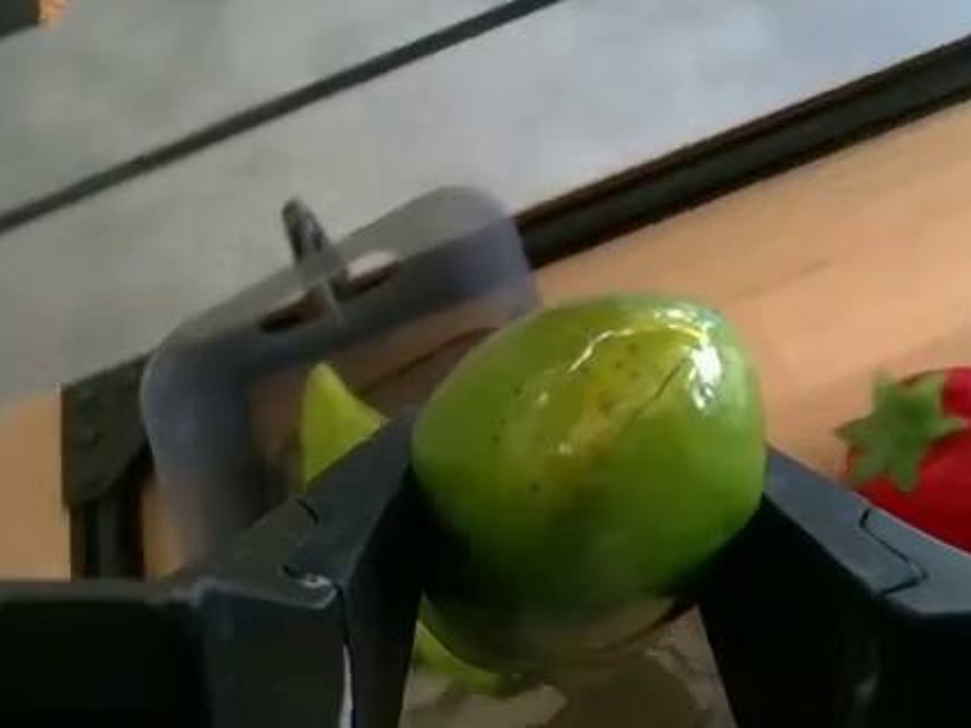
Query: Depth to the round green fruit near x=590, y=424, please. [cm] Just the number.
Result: 7.4
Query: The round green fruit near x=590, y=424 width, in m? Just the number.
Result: 0.036
